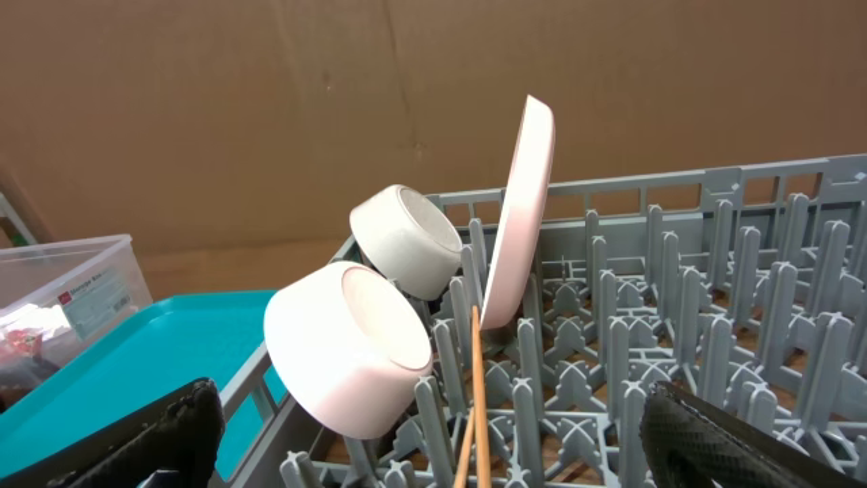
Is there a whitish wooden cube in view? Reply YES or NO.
NO
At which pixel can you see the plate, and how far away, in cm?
(519,204), 27 centimetres
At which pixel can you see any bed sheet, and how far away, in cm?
No bed sheet in view, so I can't say.
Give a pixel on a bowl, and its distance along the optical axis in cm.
(350,349), 24 centimetres
